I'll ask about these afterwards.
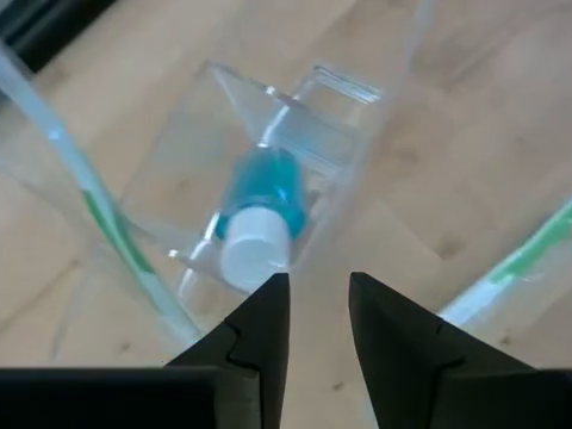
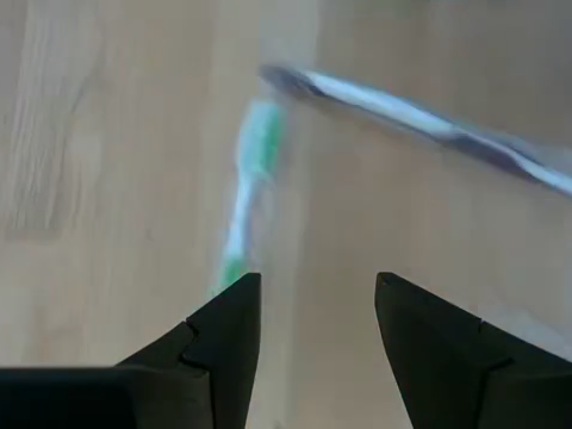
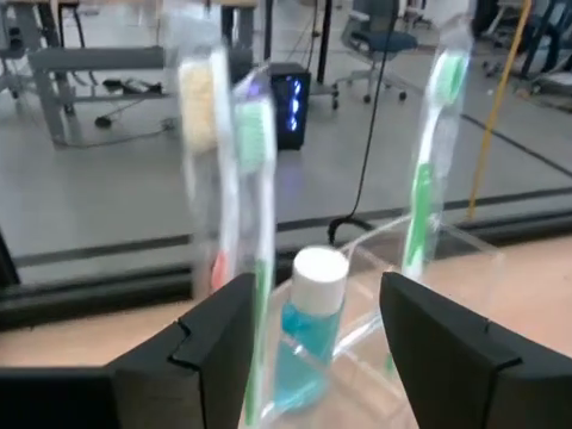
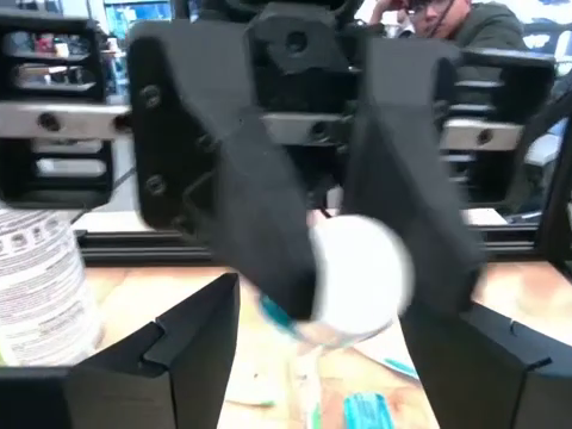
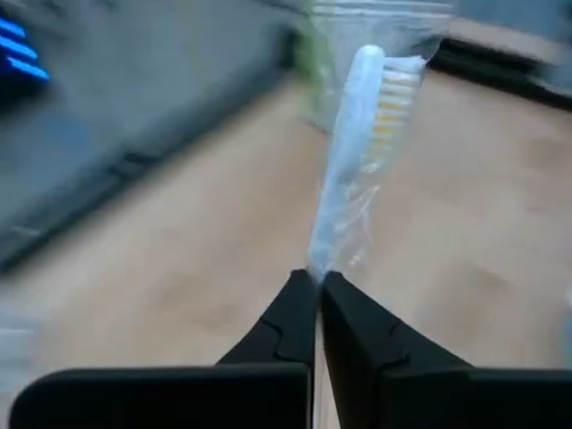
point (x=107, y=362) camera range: 0.284 metres
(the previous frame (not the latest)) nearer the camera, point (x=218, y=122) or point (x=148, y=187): Point (x=218, y=122)
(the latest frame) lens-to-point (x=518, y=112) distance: 0.471 metres
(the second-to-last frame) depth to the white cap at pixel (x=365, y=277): 0.061 metres
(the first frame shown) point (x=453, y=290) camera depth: 0.190 metres
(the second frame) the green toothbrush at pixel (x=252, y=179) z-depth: 0.160 metres
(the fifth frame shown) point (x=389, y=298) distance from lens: 0.314 metres
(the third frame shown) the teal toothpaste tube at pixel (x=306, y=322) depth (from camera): 0.165 metres
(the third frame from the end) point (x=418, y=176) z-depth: 0.225 metres
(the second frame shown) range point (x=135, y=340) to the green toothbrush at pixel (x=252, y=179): 0.084 metres
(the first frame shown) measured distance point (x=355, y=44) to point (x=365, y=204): 0.091 metres
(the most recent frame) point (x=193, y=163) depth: 0.427 metres
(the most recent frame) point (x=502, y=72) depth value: 0.501 metres
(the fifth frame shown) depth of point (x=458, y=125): 0.458 metres
